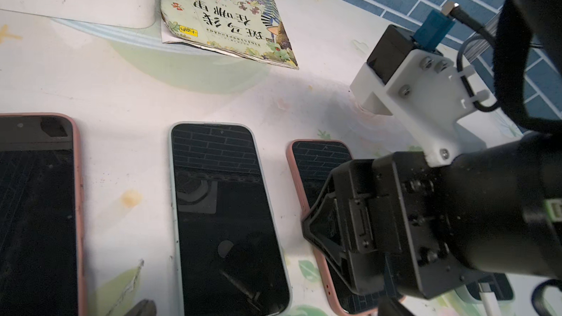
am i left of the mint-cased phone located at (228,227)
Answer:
no
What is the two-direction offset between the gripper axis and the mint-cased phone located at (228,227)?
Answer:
It's 0.027 meters left and 0.027 meters down.
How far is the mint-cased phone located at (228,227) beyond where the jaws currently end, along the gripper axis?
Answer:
Around 0.074 meters forward.
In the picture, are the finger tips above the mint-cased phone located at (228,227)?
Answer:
No.
